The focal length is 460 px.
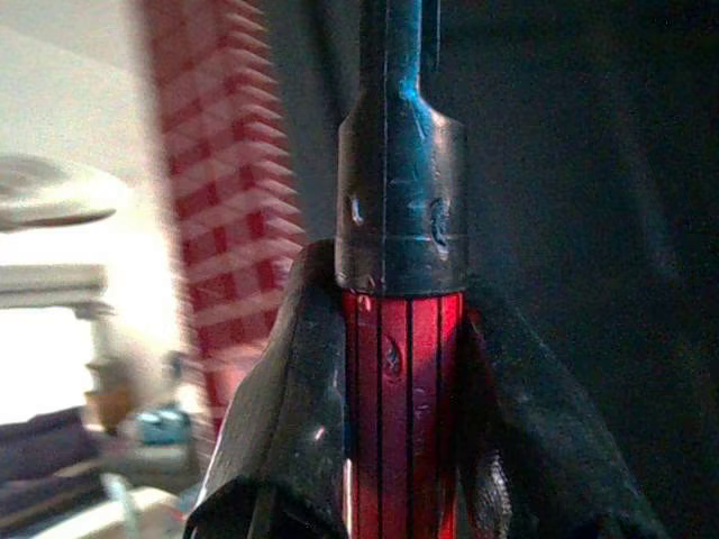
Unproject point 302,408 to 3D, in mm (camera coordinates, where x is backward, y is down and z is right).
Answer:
(-57, 17, -7)

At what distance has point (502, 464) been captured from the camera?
0.058 metres

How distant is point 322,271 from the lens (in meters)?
0.079

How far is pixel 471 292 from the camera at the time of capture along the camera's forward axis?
0.074 metres

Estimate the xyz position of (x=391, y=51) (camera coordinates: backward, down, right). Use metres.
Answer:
(-0.064, -0.030, 0.004)

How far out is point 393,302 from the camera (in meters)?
0.067

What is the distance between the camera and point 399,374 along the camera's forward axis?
0.069 metres

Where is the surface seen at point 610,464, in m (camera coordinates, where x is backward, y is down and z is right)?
(-0.055, 0.024, 0.030)

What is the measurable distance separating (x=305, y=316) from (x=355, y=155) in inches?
0.99

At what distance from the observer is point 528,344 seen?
66 millimetres

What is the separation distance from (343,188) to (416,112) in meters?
0.015

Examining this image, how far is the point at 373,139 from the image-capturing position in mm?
66

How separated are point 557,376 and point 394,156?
38 mm

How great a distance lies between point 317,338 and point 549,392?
3.2 cm

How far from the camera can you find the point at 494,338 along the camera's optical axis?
0.217 ft

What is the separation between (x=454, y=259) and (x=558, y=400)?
0.024 meters

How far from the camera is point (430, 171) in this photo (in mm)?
66
